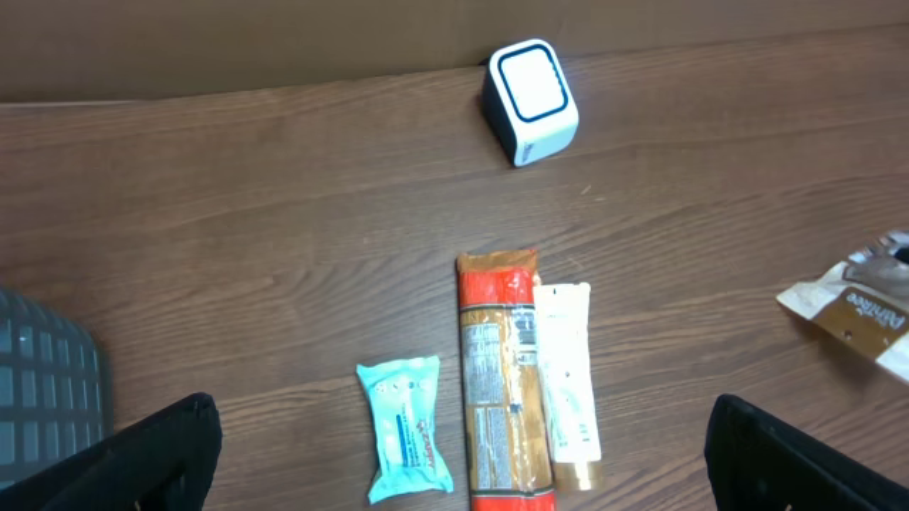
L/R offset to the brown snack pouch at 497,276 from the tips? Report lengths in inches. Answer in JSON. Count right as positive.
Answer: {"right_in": 1.7}
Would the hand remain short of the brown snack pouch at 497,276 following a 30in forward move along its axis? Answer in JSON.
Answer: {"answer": false}
